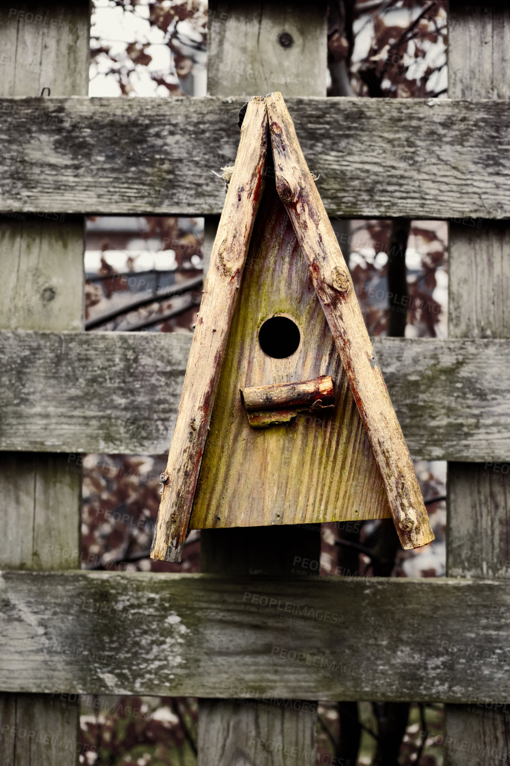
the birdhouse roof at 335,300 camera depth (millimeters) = 640
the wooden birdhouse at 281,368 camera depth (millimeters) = 678
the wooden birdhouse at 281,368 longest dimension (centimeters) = 32.5
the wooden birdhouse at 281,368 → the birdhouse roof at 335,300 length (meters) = 0.073
